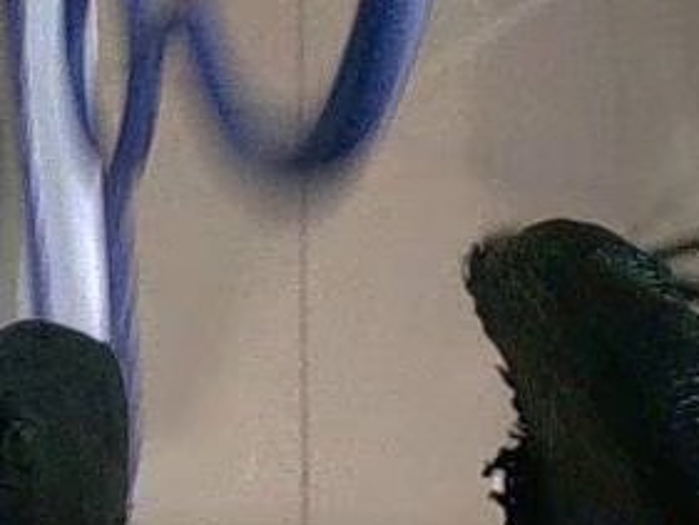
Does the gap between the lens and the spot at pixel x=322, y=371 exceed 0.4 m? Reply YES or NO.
YES.
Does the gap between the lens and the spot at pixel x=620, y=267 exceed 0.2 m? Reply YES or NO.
NO.
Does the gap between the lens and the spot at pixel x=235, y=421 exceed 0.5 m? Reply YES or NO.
YES.
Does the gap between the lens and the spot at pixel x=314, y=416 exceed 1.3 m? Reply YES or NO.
NO.
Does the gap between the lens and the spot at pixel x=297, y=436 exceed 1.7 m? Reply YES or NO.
NO.
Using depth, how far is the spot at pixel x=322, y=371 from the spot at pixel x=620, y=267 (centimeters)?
Approximately 95.6 cm.
